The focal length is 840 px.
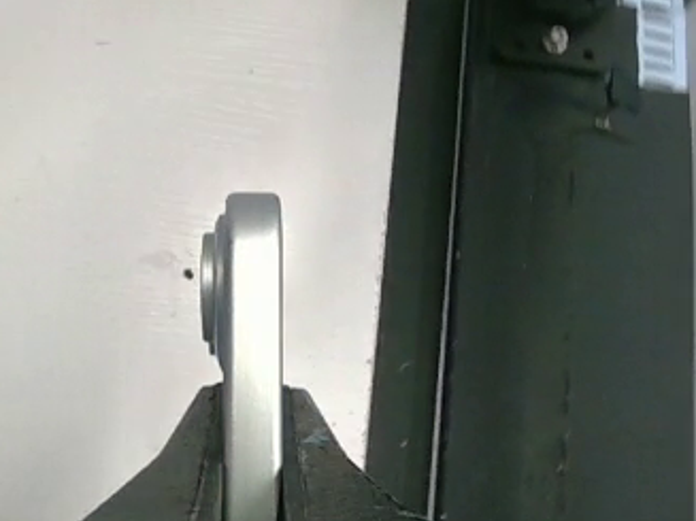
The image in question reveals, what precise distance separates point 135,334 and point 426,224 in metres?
0.168

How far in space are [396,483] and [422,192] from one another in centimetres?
15.9

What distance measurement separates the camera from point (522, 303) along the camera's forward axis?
44.7 centimetres

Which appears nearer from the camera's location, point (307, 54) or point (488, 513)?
point (488, 513)

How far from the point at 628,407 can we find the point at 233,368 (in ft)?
1.212

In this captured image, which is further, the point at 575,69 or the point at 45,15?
the point at 575,69

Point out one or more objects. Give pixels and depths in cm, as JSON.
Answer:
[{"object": "black mounting rail", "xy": [560, 320], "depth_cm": 44.7}, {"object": "phone", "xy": [252, 298], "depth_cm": 11.2}]

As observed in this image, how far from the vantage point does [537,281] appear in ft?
1.482

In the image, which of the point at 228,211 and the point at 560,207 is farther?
the point at 560,207

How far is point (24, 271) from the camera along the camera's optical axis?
0.408m

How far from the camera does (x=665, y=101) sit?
1.647 feet

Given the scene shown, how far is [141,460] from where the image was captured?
1.275 ft

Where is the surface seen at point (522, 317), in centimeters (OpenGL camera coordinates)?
(9.0, -3.0, -44.4)

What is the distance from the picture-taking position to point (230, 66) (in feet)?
1.530

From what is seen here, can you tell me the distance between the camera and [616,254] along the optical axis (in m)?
0.465

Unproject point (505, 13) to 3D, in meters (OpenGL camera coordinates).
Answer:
(0.089, 0.141, -0.498)

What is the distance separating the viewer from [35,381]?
1.282 feet

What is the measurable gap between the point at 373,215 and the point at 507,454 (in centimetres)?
14.1
